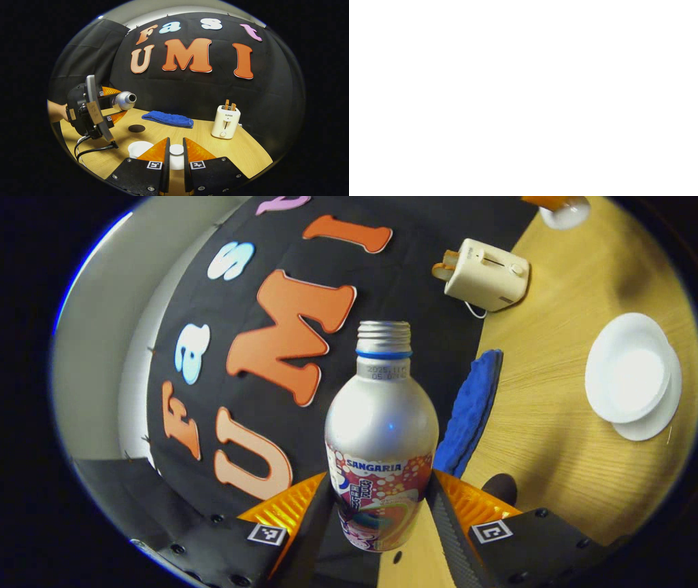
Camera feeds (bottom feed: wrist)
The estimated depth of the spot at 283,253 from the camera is 0.531 meters.
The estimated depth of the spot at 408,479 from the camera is 0.099 meters.
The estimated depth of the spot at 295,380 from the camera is 0.544 meters.
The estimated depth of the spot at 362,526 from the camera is 0.113 meters.
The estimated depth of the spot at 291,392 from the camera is 0.547 meters.
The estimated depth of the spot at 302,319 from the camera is 0.540 meters.
